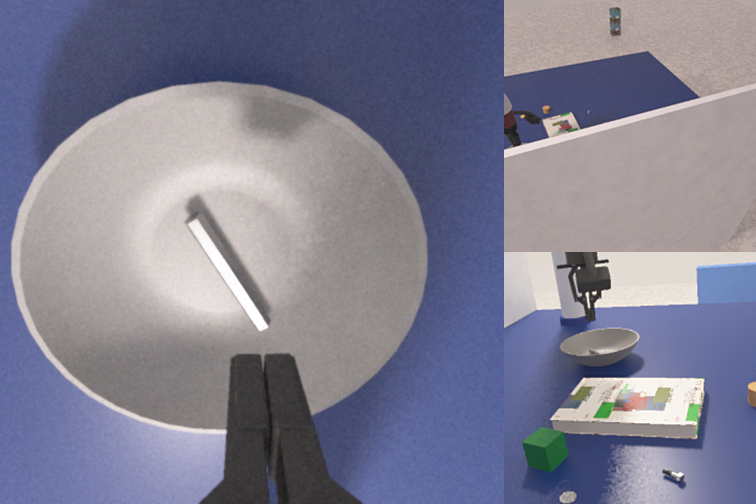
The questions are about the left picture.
Q1. From where this photo was taken, how far away is the bowl at pixel (x=271, y=215)? No need to be exact. Reply in plain English.
A1. Relative to the camera, the bowl at pixel (x=271, y=215) sits at a depth of 18 centimeters.

Q2. For this image, is the spot at pixel (x=322, y=170) less than 6 centimeters away from the camera? Write 1 for yes and 0 for no.
A2. 0

Q3. How far back from the lens is the spot at pixel (x=246, y=219)? No need to be exact. Reply in plain English.
A3. Along the camera's viewing axis, the spot at pixel (x=246, y=219) is 18 centimeters out.

Q4. What is the distance between the bowl at pixel (x=271, y=215) and the spot at pixel (x=246, y=219), measured point to point? No need to be exact. Reply in plain English.
A4. The distance of the bowl at pixel (x=271, y=215) from the spot at pixel (x=246, y=219) is about 1 centimeter.

Q5. How far away does the spot at pixel (x=273, y=66) sit from the point where this was shot? No need to be exact. Reply in plain English.
A5. The z-distance from the camera to the spot at pixel (x=273, y=66) is 15 centimeters.

Q6. When you look at this photo, can you tell me which of the two, the spot at pixel (x=413, y=8) or the spot at pixel (x=144, y=368), is positioned farther away from the camera that took it? Reply in plain English.
A6. From the camera's viewpoint, the farther of the spot at pixel (x=413, y=8) and the spot at pixel (x=144, y=368) is the spot at pixel (x=144, y=368).

Q7. the depth at the spot at pixel (x=17, y=244)? No need to be exact. Reply in plain English.
A7. The picture puts the spot at pixel (x=17, y=244) at a depth of 13 centimeters.

